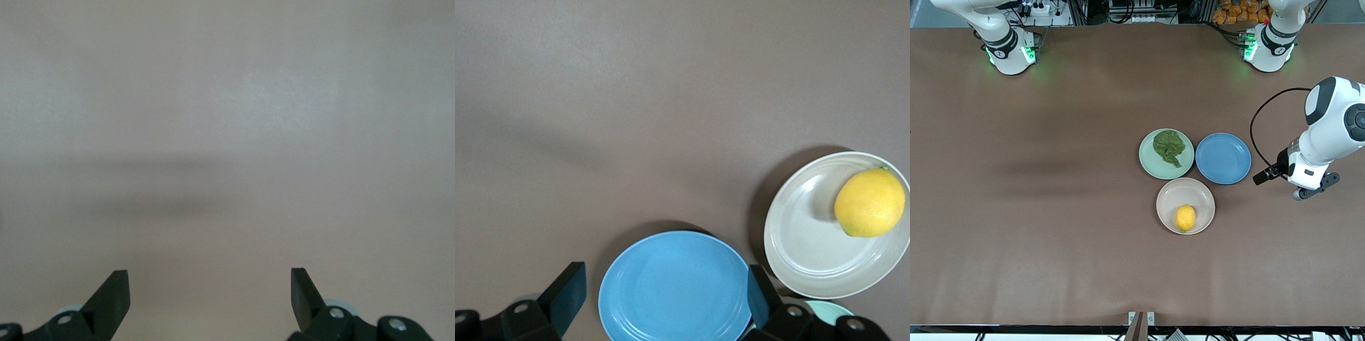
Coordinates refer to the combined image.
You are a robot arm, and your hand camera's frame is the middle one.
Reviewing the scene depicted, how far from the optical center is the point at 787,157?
0.344m

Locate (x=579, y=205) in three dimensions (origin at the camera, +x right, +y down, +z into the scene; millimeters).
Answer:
(-127, 39, 334)

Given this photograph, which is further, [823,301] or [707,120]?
[823,301]

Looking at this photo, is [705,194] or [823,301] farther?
[823,301]

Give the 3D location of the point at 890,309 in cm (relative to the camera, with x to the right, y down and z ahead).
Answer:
(30.6, 20.2, 40.7)

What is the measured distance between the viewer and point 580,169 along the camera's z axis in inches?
12.78

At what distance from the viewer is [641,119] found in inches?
12.54

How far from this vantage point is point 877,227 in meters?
0.307

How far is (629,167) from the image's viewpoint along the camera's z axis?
329mm

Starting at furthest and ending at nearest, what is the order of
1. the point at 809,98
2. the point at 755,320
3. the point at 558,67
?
the point at 809,98 > the point at 558,67 > the point at 755,320

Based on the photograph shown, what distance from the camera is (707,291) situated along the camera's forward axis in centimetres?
36.7

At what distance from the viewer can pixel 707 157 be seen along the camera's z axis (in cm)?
33.5

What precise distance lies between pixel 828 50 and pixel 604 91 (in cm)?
26.5

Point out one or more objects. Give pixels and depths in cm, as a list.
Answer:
- beige plate (803,241): 36.2 cm
- mint plate (829,309): 37.7 cm
- lemon (870,203): 30.4 cm

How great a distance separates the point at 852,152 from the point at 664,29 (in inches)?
10.22

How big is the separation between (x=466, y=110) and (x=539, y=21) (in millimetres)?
126

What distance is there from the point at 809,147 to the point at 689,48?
19.0 cm

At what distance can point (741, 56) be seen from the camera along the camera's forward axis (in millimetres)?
314
